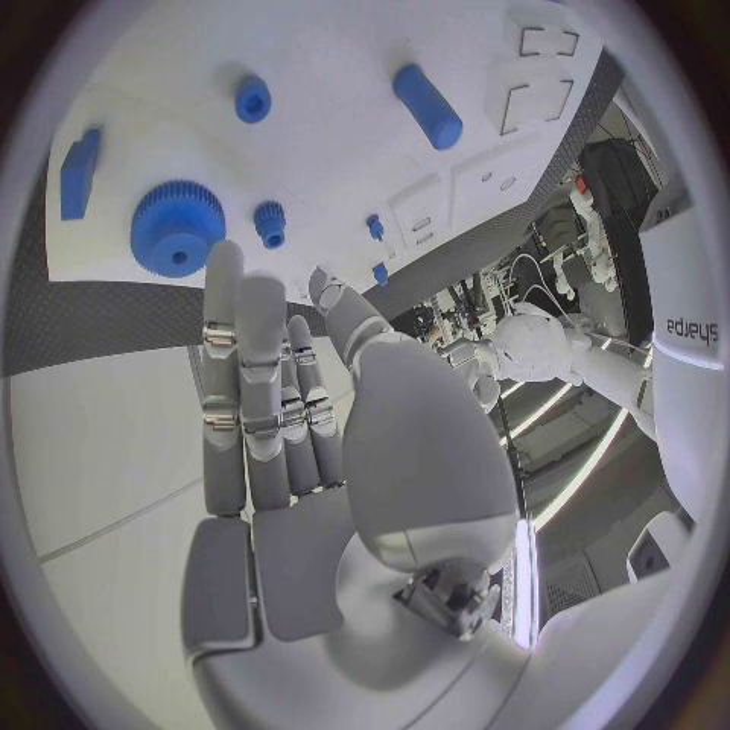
depth margin pixel 482,222 over pixel 298,181 = 16.6 centimetres.
depth at pixel 234,228 = 11.9 centimetres.
pixel 361,206 depth (from camera) = 16.2 centimetres.
viewer distance to pixel 499,227 = 32.0 centimetres.
pixel 450,247 depth value = 33.6 centimetres.
range to pixel 365,282 = 32.6 centimetres.
straight-line distance pixel 365,282 to pixel 482,222 = 21.9 centimetres.
